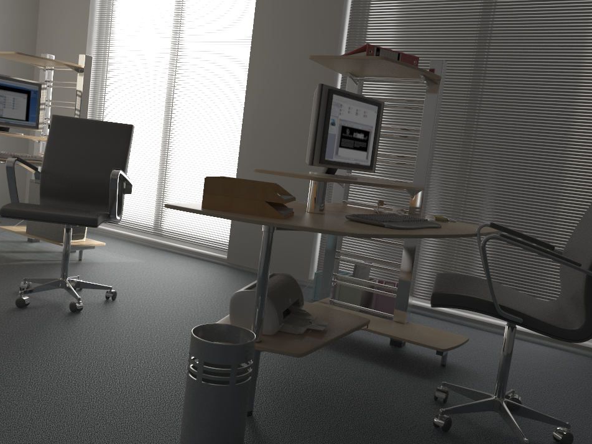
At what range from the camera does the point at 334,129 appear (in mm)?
2607

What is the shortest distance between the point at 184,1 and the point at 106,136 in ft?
7.19

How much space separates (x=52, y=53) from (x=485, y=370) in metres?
5.21

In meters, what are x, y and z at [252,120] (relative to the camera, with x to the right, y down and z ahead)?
(-0.36, -0.83, 4.52)

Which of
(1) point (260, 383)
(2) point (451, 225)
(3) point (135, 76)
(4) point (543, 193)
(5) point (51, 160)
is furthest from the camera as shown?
(3) point (135, 76)

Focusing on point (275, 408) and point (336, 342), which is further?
point (336, 342)

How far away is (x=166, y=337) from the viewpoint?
9.02 ft

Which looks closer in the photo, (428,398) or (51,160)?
(428,398)

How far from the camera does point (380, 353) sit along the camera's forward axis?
2.91 metres

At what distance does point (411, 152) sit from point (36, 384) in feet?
9.24

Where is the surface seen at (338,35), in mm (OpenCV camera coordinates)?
(318, -1396, 4110)

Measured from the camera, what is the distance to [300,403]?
2182 millimetres

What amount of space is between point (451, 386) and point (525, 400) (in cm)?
42

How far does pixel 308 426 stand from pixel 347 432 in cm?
14

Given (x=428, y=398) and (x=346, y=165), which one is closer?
(x=428, y=398)

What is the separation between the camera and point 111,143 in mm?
3320

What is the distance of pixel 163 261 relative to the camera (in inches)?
179

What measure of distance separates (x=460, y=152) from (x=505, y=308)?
2.04 meters

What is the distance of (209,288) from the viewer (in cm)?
384

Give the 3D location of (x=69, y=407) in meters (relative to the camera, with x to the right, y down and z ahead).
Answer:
(-0.79, 0.65, 1.93)

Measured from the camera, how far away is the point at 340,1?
409 cm

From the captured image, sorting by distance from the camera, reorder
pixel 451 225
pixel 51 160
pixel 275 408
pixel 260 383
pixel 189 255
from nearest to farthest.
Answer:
pixel 275 408, pixel 260 383, pixel 451 225, pixel 51 160, pixel 189 255

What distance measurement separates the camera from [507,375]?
2.15 meters
